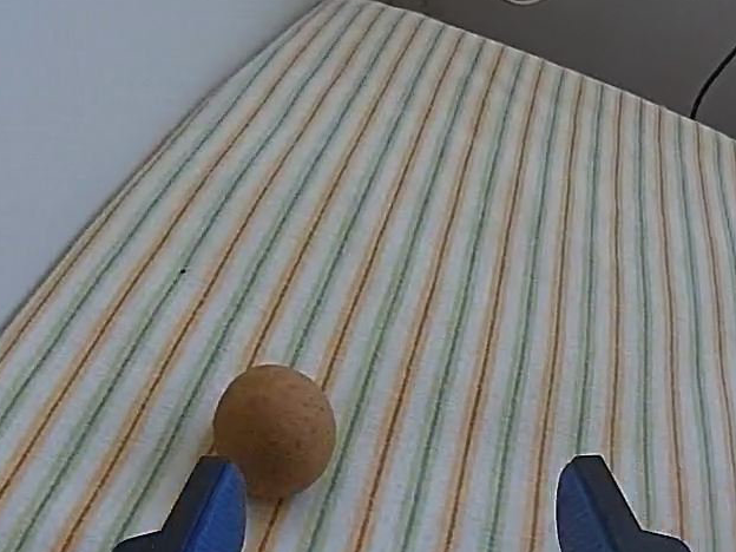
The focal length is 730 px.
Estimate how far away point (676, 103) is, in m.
0.47
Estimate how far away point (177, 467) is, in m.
0.14
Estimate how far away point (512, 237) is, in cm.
21.1
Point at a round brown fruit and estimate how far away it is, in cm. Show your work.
Pixel: (275, 432)
Opposite edges: (230, 382), (318, 478)
Span in pixels = √((318 - 230)² + (478 - 382)²) = 130 px
True span ≈ 2.5 cm
Depth = focal length × true span / span in pixels = 730 × 2.5 / 130 = 14.0 cm
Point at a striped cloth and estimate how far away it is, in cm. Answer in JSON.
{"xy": [534, 256], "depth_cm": 20.8}
